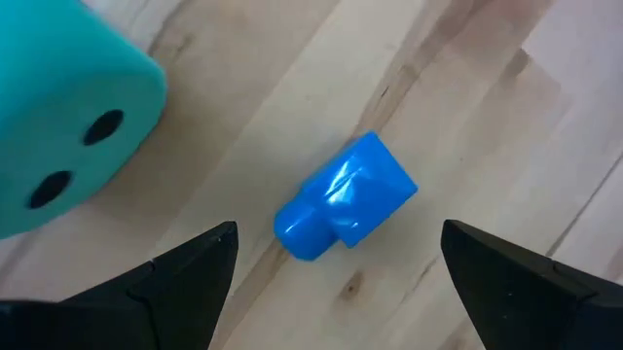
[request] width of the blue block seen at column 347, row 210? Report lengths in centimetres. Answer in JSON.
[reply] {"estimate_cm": 3.3}
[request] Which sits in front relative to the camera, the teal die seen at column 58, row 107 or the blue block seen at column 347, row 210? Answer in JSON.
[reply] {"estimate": "teal die"}
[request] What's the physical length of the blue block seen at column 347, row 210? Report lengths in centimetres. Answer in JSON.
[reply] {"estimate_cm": 5.9}
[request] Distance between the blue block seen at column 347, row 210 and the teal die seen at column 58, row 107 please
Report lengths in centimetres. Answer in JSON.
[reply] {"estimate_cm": 9.7}
